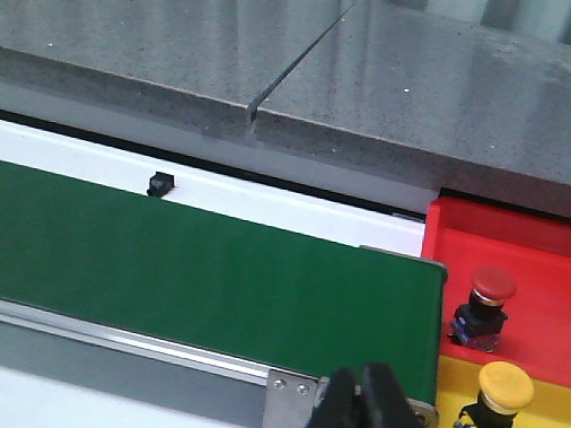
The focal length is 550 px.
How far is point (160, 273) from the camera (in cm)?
41.2
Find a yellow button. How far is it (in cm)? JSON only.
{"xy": [504, 384], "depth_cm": 37.2}
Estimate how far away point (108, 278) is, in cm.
40.0
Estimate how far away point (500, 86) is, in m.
0.80
